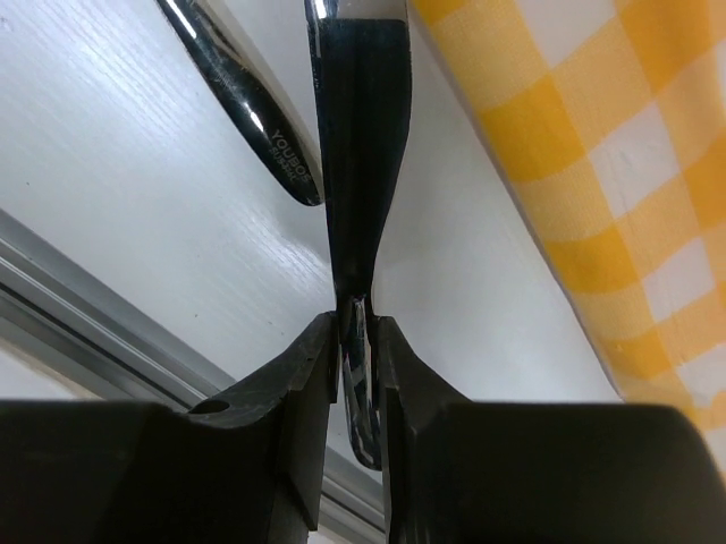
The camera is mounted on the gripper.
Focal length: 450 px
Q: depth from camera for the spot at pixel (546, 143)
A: 12.6 cm
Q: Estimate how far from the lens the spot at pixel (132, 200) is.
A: 14.6 cm
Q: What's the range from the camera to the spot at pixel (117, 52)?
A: 12.2 cm
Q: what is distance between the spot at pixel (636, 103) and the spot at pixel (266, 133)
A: 10.9 cm
